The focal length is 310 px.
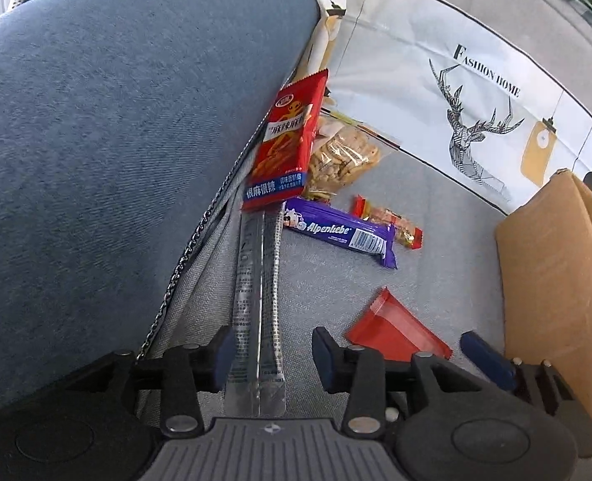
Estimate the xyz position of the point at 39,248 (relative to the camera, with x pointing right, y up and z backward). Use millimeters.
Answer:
(-65, -1, -60)

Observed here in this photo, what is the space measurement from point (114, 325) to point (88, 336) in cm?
1.7

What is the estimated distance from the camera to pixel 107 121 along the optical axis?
81 millimetres

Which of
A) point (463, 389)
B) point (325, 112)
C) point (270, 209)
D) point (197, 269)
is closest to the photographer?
point (463, 389)

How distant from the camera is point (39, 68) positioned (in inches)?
2.32

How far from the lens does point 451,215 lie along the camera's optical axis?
0.321 metres

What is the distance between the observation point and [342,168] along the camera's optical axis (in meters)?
0.247

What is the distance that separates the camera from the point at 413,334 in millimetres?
218

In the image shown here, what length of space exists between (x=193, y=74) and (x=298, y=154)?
118 mm

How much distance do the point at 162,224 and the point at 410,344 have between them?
0.619 feet

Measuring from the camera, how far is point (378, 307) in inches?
8.88

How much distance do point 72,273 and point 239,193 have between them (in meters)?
0.190

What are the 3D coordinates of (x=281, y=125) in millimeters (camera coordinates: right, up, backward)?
(-12, 100, -259)

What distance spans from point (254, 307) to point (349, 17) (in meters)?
0.428

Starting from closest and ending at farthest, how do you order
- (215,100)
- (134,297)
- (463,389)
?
(463,389), (134,297), (215,100)

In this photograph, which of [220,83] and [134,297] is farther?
[220,83]

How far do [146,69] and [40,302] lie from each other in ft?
0.295

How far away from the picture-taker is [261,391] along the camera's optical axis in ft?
0.526

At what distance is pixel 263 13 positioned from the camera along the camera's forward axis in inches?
7.27

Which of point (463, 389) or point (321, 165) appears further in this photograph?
point (321, 165)

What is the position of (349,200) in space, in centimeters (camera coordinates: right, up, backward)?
(4.9, 3.7, -28.5)

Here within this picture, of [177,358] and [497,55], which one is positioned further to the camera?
[497,55]

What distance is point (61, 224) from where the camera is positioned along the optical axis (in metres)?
0.067
